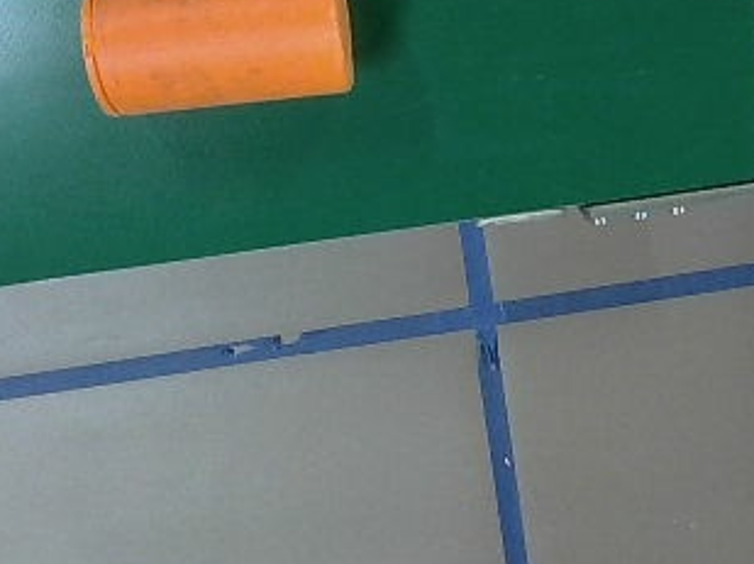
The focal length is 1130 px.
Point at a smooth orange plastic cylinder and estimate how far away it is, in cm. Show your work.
Pixel: (242, 32)
Edge pixels: (83, 49), (348, 21)
Apparent size = sqrt((348 - 83)^2 + (49 - 21)^2) = 266 px
Actual size ≈ 8.4 cm
Distance = focal length * actual size / apparent size = 1130 * 8.4 / 266 = 35.7 cm
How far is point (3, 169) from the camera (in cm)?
39.8
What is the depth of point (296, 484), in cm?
50.1
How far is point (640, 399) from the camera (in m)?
0.49
